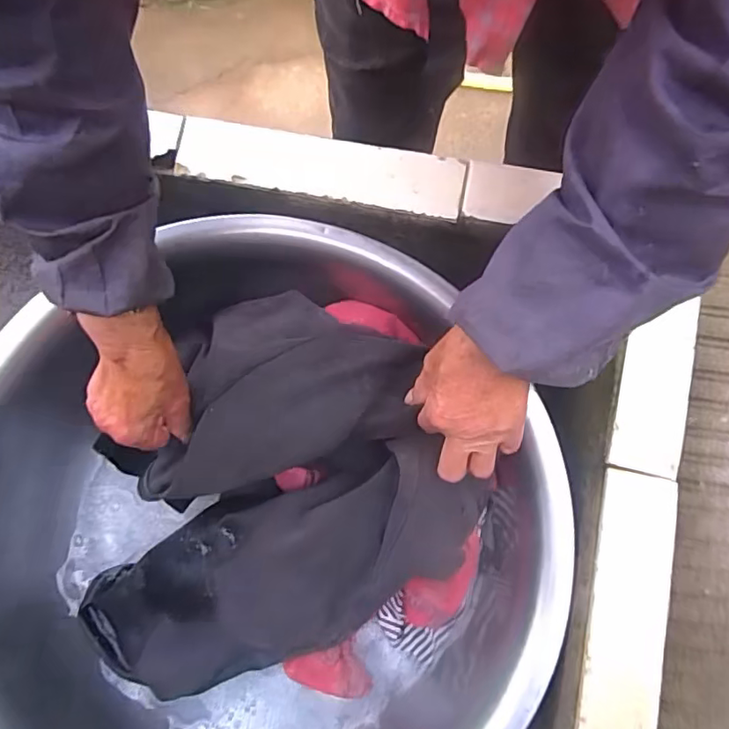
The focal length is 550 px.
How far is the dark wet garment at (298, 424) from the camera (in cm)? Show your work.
Edges: (136, 487), (489, 484)
Physical span ≈ 30.8 cm
Span in the image = sqrt((489 - 136)^2 + (487 - 484)^2) = 353 px
Distance from the camera = focal length * physical span / span in the image = 550 * 30.8 / 353 = 48.0 cm
